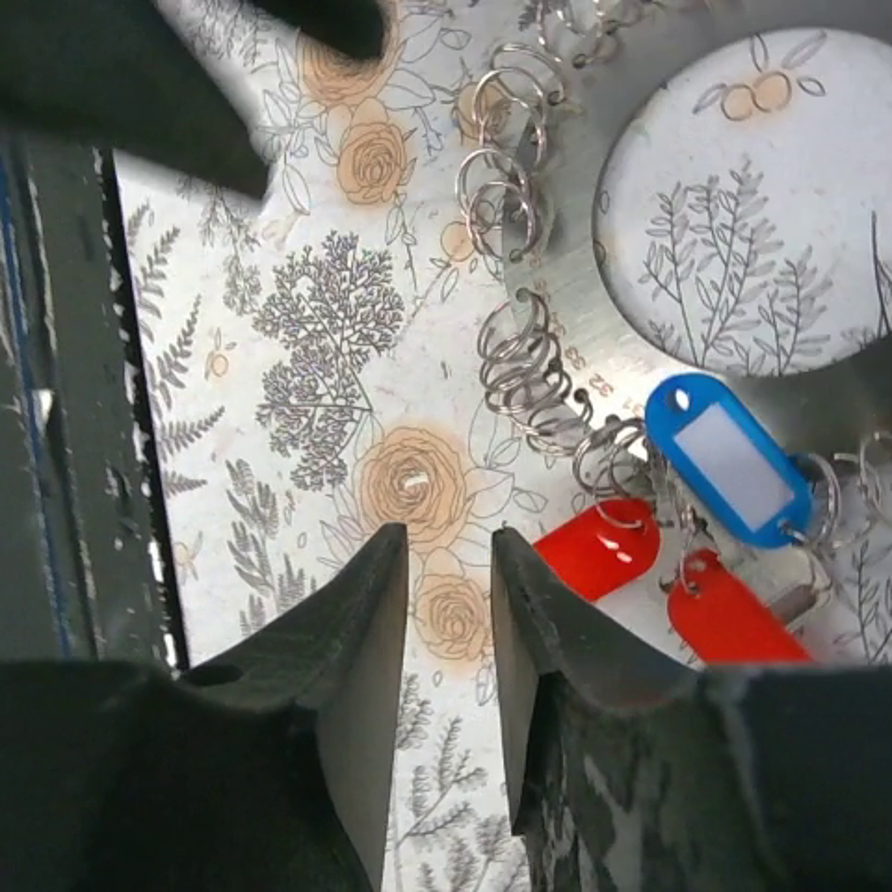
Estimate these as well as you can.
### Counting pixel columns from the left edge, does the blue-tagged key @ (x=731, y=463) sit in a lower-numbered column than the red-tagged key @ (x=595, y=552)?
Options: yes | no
no

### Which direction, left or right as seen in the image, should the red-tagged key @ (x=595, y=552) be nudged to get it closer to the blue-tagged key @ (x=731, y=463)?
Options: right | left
right

